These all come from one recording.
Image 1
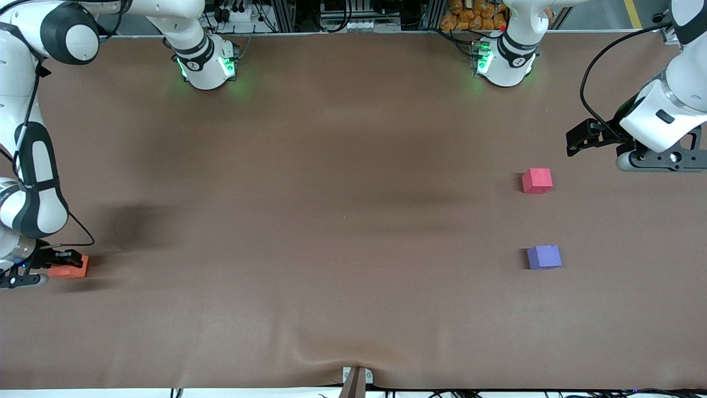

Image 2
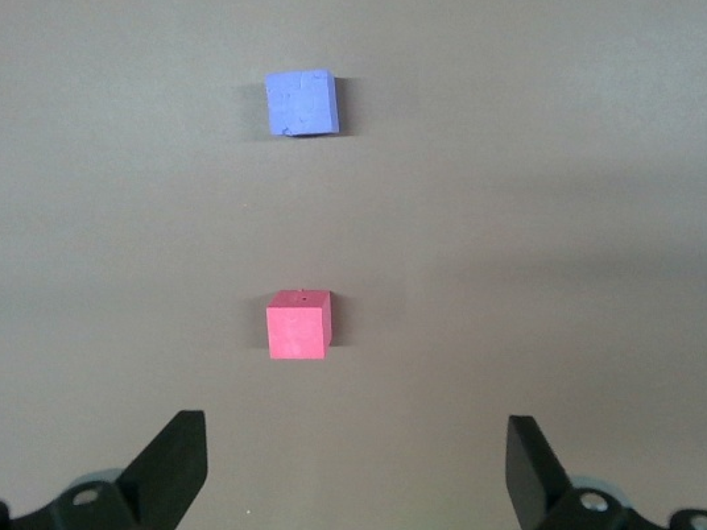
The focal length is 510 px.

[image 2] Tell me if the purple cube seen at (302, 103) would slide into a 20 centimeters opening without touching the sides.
Yes.

